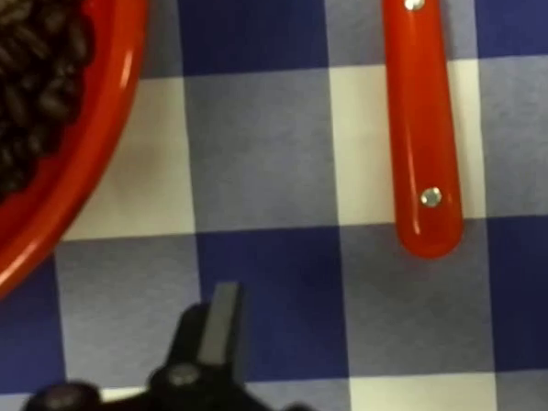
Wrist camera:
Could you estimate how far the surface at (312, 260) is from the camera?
7.4 inches
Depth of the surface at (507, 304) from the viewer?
7.3 inches
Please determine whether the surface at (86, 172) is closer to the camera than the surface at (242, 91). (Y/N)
Y
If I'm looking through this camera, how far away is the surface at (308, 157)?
7.3 inches
